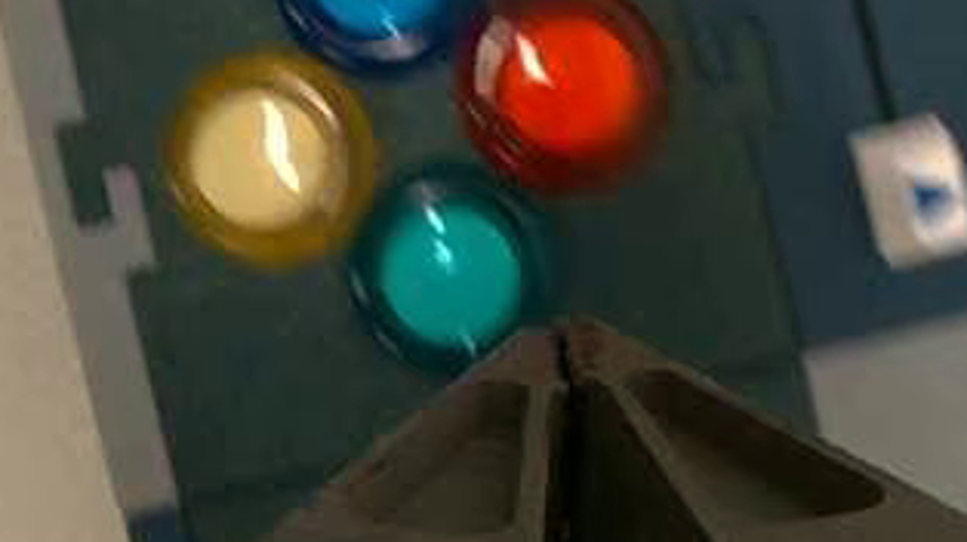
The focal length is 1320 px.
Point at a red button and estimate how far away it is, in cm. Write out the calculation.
Location: (562, 84)
Edges: (466, 86), (663, 86)
Apparent span = 663 - 466 = 197 px
Real span: about 3.0 cm
Distance = focal length * real span / apparent span = 1320 * 3.0 / 197 = 20.1 cm
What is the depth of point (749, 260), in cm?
20.7
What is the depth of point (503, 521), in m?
0.09
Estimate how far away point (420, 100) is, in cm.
20.7
